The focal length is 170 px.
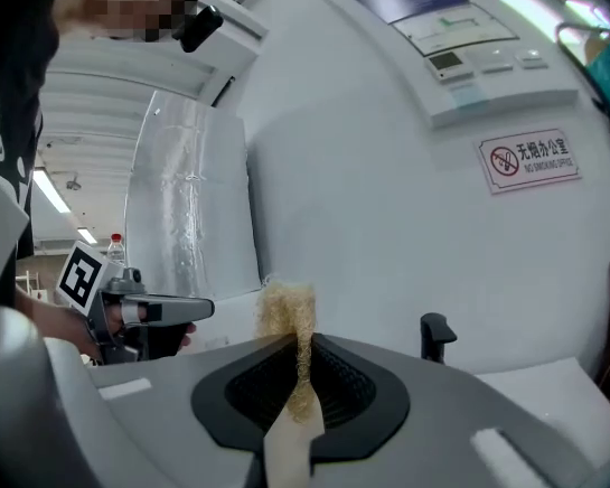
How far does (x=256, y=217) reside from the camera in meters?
0.63

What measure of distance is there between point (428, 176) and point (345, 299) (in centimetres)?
34.5

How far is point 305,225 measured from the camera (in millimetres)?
495

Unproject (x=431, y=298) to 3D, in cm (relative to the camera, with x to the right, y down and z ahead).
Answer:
(26.0, 10.9, 28.8)

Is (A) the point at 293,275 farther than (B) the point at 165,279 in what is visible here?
Yes

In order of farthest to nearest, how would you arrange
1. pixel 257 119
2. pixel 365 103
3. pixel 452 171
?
1. pixel 257 119
2. pixel 365 103
3. pixel 452 171

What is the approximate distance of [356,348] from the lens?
8.1 centimetres

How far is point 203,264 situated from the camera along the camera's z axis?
396 mm

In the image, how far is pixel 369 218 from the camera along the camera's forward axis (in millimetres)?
379

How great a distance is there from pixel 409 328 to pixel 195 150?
73.8cm

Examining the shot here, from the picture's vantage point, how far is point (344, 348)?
0.08m

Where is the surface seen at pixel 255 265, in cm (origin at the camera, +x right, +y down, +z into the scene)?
(-15.6, 6.8, 52.0)

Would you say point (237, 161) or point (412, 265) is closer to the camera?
point (412, 265)

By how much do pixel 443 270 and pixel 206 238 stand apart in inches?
22.08

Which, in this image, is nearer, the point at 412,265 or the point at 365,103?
the point at 412,265

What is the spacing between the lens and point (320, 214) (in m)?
0.46

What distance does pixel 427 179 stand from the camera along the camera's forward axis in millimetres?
300

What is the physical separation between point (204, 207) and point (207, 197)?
34mm

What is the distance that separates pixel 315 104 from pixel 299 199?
0.33 m

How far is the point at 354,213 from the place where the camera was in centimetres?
40.3

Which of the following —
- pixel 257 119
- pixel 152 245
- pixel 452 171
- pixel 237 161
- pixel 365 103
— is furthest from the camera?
pixel 257 119

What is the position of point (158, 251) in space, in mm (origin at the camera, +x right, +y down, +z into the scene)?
(-336, 12, 318)

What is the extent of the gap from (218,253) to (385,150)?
50.0 centimetres
